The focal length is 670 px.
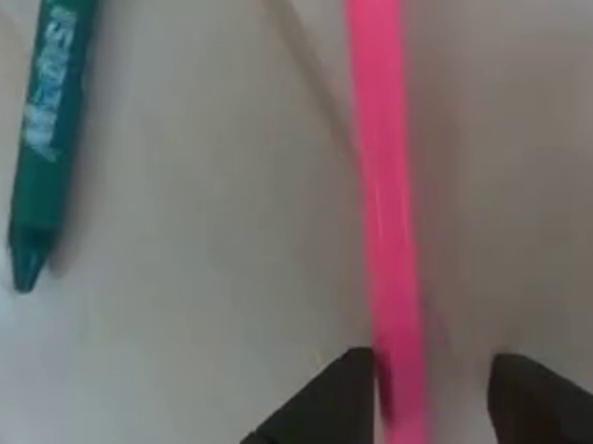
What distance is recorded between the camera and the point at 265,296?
4.51 inches

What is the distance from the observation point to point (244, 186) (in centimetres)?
11.1

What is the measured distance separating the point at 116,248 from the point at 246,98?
36mm

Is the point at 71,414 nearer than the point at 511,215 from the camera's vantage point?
No

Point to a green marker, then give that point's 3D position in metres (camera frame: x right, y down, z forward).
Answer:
(58, 79), at (-0.036, -0.022, 0.110)

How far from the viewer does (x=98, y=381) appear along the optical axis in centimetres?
12.8

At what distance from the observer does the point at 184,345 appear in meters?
0.121

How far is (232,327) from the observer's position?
0.386ft

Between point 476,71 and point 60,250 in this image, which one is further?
point 60,250

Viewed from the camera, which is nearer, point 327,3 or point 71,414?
point 327,3

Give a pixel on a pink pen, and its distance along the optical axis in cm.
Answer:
(383, 193), 9.8 cm

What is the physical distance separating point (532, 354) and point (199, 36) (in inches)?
2.87

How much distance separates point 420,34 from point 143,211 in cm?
5.4

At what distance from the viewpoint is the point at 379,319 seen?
103 millimetres

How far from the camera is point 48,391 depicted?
13.1 cm

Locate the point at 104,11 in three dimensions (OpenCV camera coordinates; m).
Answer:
(-0.030, -0.033, 0.111)

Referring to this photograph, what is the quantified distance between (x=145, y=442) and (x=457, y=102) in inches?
3.31

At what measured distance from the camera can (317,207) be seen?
0.109m

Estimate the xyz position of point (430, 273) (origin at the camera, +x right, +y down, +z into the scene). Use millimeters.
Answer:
(22, 8, 106)
